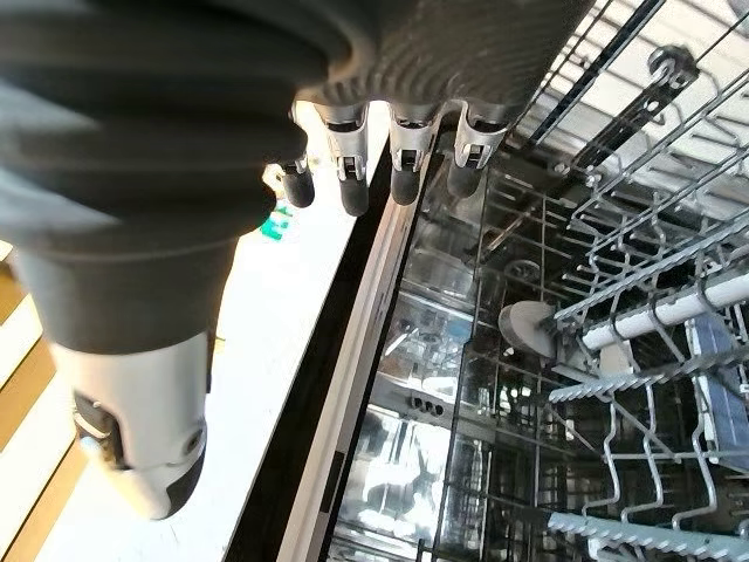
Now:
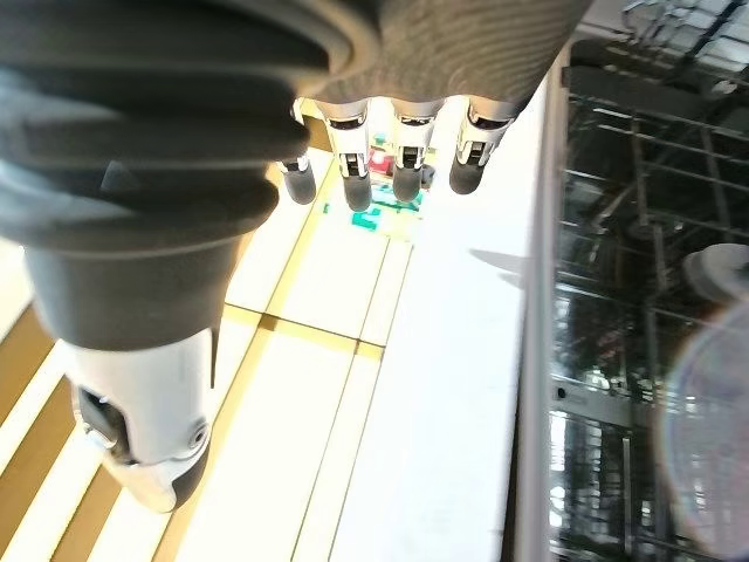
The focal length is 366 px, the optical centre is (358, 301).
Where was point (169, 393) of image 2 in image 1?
on the gripper
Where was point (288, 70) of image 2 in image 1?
on the gripper
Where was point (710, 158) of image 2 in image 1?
[543, 226]
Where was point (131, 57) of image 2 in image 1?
on the gripper
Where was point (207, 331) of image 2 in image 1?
on the gripper
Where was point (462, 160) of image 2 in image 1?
on the gripper
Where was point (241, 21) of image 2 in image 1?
on the gripper
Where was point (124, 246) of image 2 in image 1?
on the gripper
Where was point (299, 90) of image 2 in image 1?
on the gripper
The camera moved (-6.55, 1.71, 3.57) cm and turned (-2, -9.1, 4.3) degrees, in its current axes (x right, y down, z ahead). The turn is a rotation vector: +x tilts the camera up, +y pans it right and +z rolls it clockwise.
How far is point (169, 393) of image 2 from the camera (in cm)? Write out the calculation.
Same point in image 1: it moves with the camera, so can't triangulate
Depth ≈ 6.9 cm
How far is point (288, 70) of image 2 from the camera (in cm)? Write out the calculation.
Same point in image 1: it moves with the camera, so can't triangulate
Depth ≈ 5.2 cm
